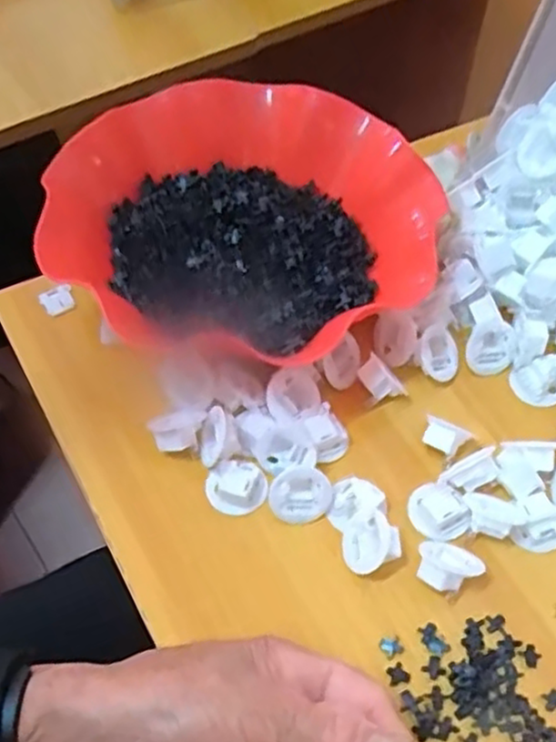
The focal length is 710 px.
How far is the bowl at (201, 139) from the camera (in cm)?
43.5
